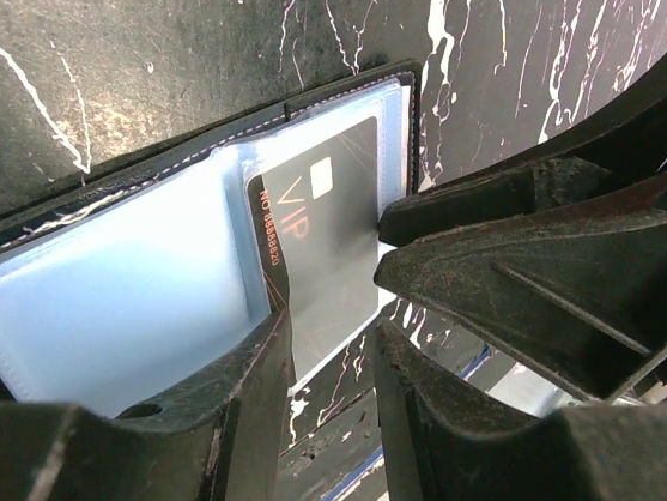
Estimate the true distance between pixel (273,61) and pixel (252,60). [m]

0.007 m

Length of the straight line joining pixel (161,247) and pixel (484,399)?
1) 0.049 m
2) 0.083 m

2

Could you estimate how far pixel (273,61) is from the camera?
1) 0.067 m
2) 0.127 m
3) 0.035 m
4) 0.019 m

2

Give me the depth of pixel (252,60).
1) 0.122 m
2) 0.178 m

1

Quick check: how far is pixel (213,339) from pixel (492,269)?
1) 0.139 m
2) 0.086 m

2

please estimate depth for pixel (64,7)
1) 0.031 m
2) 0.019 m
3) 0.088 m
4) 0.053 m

3

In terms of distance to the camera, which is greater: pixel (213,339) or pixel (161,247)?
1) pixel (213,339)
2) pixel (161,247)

1

